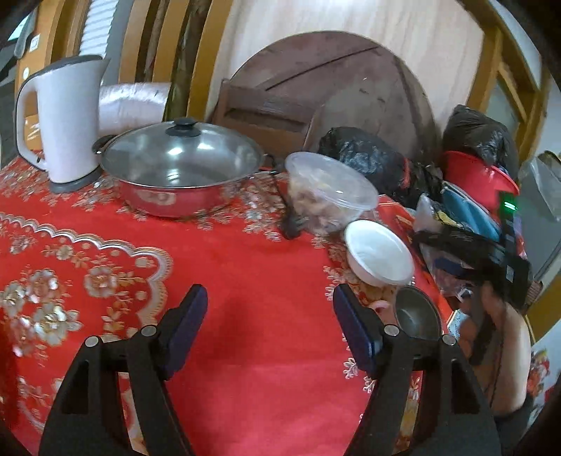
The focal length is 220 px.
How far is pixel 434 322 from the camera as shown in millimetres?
231

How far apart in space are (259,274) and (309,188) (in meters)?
0.14

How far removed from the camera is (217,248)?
287mm

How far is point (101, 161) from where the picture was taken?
229 millimetres

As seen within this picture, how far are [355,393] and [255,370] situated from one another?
119mm

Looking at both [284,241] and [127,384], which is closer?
[127,384]

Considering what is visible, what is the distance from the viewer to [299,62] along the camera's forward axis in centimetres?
71.1

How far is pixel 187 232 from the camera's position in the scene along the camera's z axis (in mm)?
293

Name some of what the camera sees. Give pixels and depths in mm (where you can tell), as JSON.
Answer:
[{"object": "white electric kettle", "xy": [67, 119]}, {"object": "table", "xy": [267, 267], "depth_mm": 286}]

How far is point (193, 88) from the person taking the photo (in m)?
0.69

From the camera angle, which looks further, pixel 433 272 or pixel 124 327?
pixel 433 272

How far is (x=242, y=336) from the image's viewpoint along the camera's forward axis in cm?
20.6

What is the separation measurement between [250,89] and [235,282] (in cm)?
71.5

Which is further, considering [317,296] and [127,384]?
[317,296]

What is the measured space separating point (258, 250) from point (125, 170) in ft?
0.85

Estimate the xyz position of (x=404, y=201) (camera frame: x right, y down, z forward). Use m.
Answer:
(0.502, -0.105, 0.689)

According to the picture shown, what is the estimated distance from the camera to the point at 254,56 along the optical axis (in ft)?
2.27

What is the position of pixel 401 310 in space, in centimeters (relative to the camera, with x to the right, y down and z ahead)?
(20.5, 12.6, 27.5)
